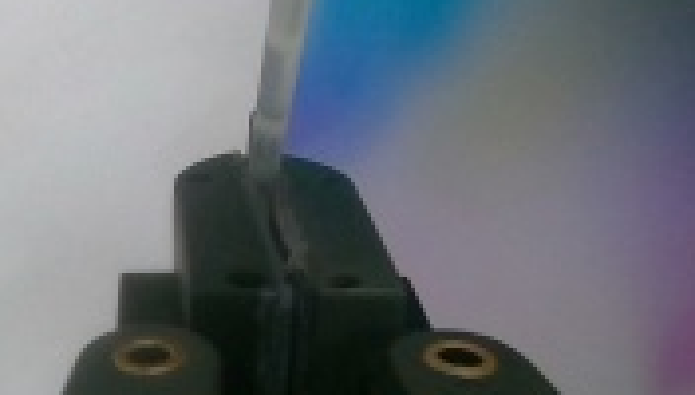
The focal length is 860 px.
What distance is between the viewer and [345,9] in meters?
0.119

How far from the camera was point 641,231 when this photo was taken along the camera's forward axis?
168 millimetres

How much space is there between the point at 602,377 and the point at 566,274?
0.110 feet

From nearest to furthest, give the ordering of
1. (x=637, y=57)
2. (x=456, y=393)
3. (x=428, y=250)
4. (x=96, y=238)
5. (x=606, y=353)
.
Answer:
(x=456, y=393)
(x=637, y=57)
(x=428, y=250)
(x=606, y=353)
(x=96, y=238)

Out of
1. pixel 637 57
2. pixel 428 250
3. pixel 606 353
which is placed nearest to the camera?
pixel 637 57

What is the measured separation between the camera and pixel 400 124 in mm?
140

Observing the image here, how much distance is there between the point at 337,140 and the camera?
0.141 meters

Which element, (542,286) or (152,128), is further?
(152,128)

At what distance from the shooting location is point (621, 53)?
0.440 ft

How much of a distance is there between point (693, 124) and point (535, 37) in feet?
0.114

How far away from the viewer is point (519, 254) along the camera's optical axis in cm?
17.0

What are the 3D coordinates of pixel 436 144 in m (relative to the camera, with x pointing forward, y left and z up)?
(0.146, -0.014, 0.008)

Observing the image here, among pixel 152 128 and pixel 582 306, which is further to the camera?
pixel 152 128

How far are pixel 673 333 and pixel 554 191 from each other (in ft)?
0.164

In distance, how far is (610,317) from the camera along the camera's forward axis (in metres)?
0.183

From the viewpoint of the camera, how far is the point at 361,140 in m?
0.142

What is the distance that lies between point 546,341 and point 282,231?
101mm

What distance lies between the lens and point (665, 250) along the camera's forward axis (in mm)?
172

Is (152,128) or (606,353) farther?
(152,128)

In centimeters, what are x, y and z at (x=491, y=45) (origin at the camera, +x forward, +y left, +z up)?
(13.0, -2.0, 2.1)

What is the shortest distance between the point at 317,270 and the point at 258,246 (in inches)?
0.41

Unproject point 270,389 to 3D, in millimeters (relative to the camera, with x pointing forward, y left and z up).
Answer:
(89, 8, -20)

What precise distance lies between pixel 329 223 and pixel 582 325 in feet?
0.320
